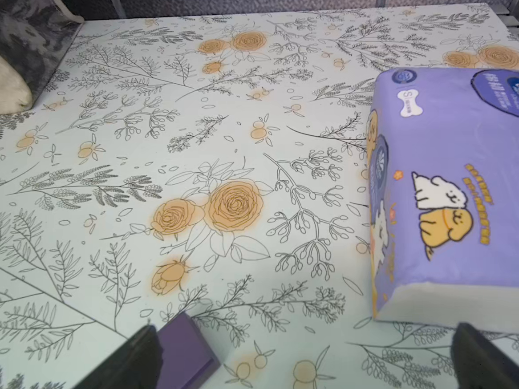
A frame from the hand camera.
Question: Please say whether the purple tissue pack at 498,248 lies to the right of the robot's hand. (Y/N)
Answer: Y

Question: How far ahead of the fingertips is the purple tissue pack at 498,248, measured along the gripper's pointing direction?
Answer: Still 34mm.

